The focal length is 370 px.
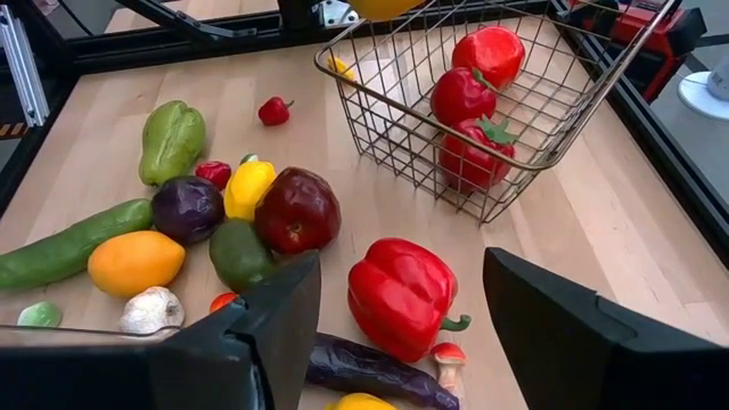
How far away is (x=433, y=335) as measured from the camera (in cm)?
25.0

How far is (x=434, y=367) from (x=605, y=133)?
0.319 metres

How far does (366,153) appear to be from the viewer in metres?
0.425

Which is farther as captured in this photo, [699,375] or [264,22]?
[264,22]

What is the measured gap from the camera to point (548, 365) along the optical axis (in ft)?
0.245

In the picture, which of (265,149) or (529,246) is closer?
(529,246)

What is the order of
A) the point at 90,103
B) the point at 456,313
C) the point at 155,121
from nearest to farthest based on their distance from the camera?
the point at 456,313 → the point at 155,121 → the point at 90,103

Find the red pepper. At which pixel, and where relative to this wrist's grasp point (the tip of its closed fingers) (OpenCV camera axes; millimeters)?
[401, 293], offset (15, 42, 147)

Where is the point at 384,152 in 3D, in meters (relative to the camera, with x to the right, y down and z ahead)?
(0.022, -0.057, 0.397)

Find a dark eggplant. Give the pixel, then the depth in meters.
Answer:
(367, 368), 0.267 meters

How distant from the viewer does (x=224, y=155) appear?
441mm

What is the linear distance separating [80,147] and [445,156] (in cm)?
46.3

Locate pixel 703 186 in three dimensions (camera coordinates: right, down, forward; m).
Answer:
(0.320, -0.018, 0.346)

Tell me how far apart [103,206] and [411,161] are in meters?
0.347

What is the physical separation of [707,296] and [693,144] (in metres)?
1.460

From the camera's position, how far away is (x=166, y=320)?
301 mm

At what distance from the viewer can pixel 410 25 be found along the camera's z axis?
0.541 meters

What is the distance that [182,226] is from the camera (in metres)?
0.343

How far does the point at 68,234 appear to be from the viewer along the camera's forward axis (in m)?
0.346
